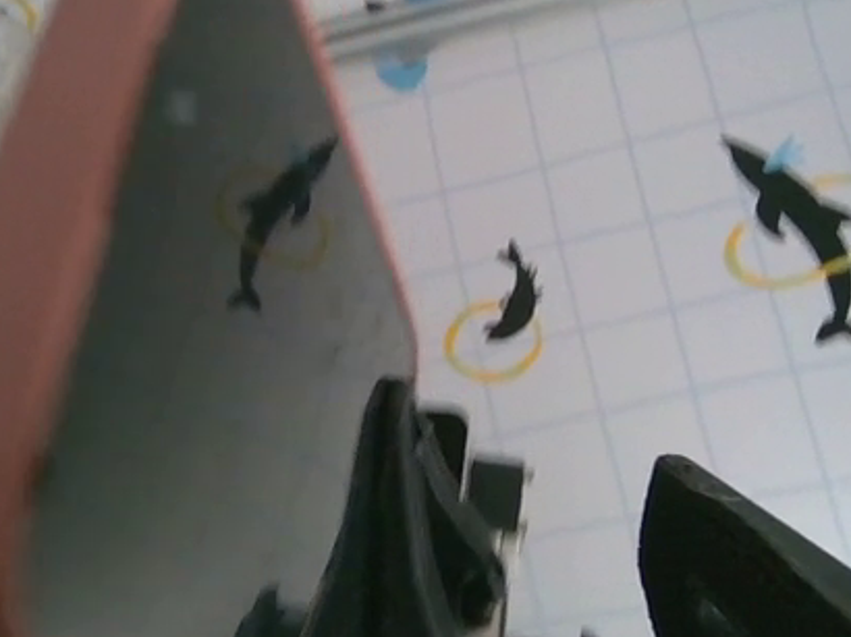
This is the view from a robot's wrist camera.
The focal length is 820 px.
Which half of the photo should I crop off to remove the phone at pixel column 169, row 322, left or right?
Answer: left
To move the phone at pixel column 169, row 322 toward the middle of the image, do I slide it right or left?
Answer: right
